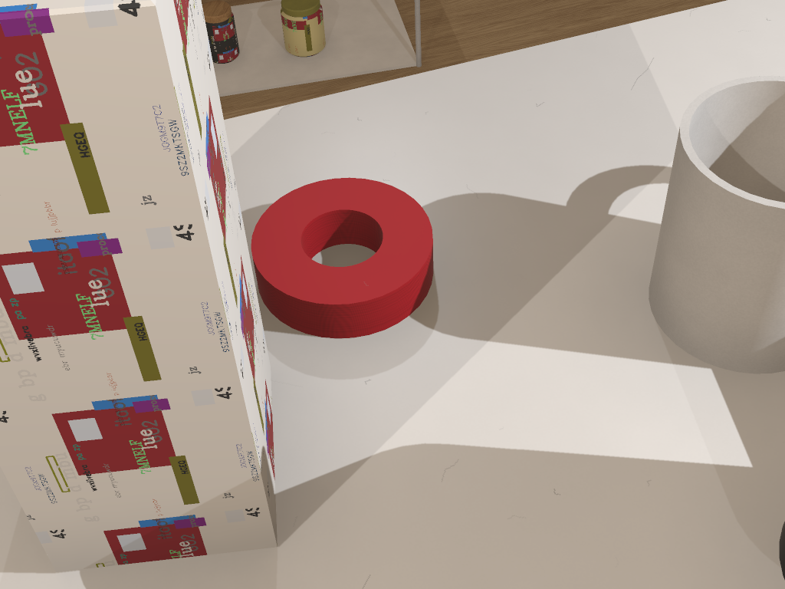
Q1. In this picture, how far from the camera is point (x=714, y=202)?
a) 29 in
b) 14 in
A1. b

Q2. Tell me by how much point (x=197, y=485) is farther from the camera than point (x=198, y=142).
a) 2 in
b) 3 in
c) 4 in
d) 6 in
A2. b

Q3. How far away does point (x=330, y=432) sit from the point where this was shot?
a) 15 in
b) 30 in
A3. a

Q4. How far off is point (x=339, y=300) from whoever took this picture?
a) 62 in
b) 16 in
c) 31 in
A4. b

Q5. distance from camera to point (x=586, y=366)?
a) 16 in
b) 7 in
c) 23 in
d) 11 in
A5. a

